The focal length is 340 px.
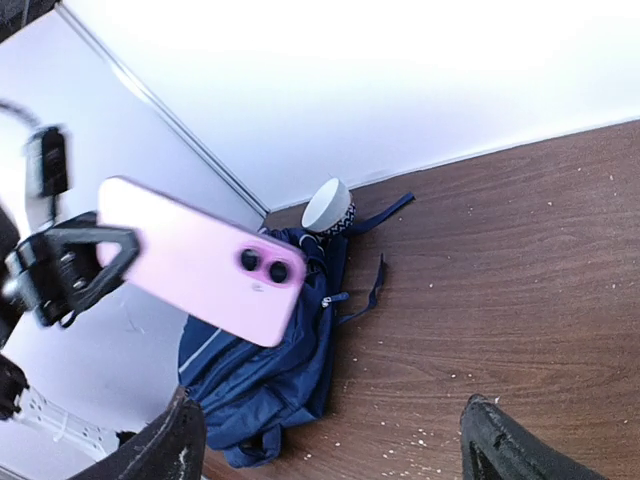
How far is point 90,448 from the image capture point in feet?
1.320

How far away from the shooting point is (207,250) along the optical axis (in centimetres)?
19.2

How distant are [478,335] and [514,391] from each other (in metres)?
0.092

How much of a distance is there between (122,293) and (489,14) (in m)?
0.951

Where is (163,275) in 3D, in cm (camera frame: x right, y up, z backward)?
(-10.4, -2.4, -20.2)

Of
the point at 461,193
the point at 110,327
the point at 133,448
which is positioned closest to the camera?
the point at 133,448

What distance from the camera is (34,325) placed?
0.541 meters

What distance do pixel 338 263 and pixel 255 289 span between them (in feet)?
1.426

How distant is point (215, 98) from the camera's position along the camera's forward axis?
0.771 meters

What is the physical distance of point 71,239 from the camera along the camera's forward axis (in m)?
0.192

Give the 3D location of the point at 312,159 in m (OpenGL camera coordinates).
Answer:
(-0.031, 0.193, -0.824)

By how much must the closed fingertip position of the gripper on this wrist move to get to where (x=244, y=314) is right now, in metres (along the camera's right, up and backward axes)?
(-0.051, 0.008, -0.108)

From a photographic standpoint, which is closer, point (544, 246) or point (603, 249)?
point (603, 249)

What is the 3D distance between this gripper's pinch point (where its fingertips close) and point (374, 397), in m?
0.374

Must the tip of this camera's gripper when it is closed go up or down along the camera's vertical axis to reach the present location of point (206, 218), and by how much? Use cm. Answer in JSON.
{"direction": "up", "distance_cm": 6.6}

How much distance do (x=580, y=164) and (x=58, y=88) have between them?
1.145m

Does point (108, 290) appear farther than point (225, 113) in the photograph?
No

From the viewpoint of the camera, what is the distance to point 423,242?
556 millimetres

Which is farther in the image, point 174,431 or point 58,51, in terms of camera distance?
point 58,51

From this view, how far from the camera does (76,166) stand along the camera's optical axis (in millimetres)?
663

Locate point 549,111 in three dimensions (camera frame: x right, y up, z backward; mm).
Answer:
(403, 227, -488)

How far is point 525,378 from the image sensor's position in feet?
1.032

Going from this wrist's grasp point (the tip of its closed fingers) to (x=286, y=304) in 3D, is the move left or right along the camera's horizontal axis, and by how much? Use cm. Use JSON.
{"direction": "left", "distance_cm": 2.4}

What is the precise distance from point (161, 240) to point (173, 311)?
713mm

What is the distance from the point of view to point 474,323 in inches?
15.93

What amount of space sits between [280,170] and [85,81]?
2.006 ft

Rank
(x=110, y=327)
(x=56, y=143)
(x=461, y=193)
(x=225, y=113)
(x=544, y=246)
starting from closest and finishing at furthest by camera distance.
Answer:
(x=56, y=143) → (x=544, y=246) → (x=461, y=193) → (x=110, y=327) → (x=225, y=113)
